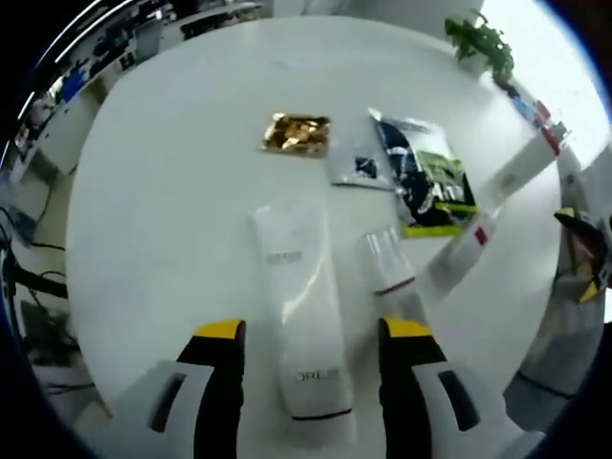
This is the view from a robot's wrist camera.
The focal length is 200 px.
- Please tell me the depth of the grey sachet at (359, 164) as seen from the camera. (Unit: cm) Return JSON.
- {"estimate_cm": 18.3}
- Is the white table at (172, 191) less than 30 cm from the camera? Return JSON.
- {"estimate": true}
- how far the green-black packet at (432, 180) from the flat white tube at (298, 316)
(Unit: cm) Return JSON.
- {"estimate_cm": 18.4}
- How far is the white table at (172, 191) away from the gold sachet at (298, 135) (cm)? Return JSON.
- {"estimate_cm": 14.1}
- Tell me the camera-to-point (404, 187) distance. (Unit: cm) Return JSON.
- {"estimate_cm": 17.7}
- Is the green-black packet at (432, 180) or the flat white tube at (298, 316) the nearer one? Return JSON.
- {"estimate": "flat white tube"}
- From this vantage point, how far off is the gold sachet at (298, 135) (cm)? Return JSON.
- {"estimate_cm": 19.5}
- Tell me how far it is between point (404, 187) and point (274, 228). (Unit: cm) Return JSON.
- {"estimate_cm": 12.5}
